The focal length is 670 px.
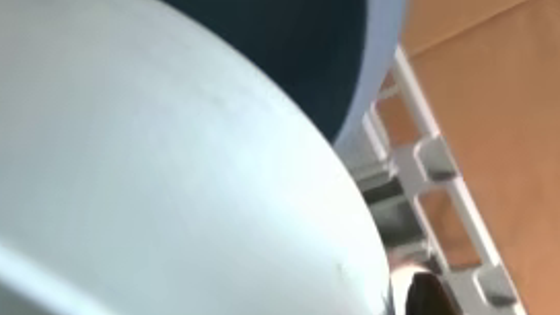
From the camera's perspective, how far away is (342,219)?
8.5 centimetres

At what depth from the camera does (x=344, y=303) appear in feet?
0.246

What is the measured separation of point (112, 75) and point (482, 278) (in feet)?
1.401

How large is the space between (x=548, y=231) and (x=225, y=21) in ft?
1.442

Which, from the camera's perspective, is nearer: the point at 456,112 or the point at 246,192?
the point at 246,192

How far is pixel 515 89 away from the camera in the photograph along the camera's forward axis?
1.869ft

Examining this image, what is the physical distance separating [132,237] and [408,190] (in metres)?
0.408

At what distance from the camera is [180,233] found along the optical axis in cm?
6.7

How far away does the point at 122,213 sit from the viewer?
2.57 inches

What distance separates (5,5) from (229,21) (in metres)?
0.207

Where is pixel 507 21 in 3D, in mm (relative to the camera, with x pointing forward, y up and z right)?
(549, 117, 197)

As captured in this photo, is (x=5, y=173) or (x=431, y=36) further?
(x=431, y=36)

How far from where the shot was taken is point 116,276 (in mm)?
61

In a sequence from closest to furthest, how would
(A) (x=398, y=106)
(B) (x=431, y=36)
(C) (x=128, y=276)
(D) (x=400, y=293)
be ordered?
(C) (x=128, y=276)
(D) (x=400, y=293)
(A) (x=398, y=106)
(B) (x=431, y=36)

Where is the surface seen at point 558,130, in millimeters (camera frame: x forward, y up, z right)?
(559, 22, 245)

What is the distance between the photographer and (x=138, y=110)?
0.074 meters

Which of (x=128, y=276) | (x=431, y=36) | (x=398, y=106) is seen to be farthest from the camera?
(x=431, y=36)

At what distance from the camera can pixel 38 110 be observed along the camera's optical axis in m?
0.069

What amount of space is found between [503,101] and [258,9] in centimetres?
38.0

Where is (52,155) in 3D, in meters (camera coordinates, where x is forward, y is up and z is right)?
(0.066, 0.000, -0.021)

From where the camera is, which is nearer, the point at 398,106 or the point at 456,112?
the point at 398,106

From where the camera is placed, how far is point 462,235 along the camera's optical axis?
1.519 ft
